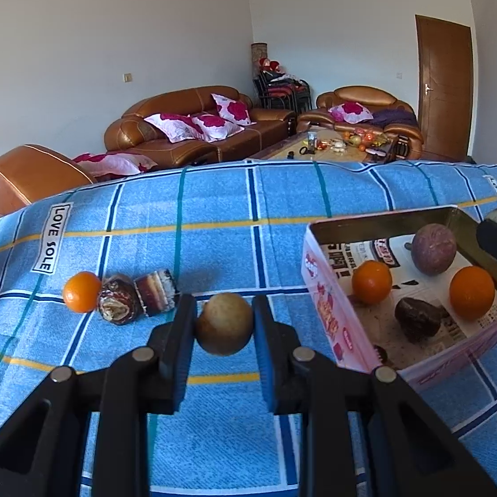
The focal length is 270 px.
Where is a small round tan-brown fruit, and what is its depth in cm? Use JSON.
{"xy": [224, 324], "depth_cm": 10.3}
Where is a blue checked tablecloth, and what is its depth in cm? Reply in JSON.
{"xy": [187, 206], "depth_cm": 29.1}
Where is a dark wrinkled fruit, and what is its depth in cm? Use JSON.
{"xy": [118, 300], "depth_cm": 19.8}
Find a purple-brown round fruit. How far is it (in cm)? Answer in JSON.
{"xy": [434, 248], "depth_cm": 18.7}
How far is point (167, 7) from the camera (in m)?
2.279
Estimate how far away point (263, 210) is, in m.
0.283
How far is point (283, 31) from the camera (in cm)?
337.2
